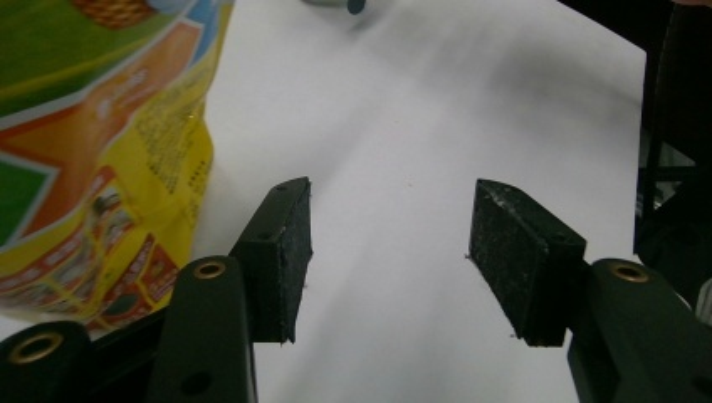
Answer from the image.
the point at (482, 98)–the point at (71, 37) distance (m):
0.30
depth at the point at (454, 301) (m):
0.21
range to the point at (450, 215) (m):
0.25
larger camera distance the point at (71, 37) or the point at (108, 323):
point at (108, 323)
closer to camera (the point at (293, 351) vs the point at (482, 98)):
point at (293, 351)
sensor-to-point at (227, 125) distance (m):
0.24
